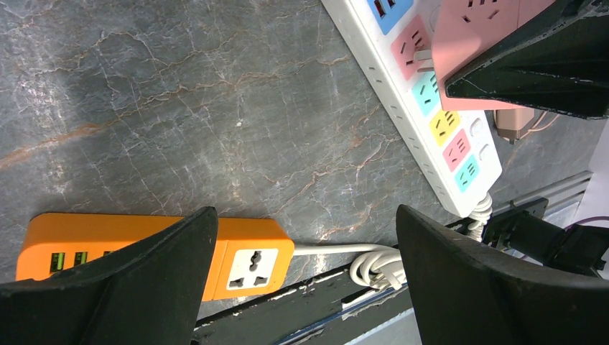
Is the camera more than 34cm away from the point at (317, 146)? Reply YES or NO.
NO
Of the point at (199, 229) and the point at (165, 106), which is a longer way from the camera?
the point at (165, 106)
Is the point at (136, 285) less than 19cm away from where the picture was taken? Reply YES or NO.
YES
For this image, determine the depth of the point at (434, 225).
11.3cm
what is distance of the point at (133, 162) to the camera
18.5cm
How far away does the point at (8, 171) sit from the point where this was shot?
15.7cm
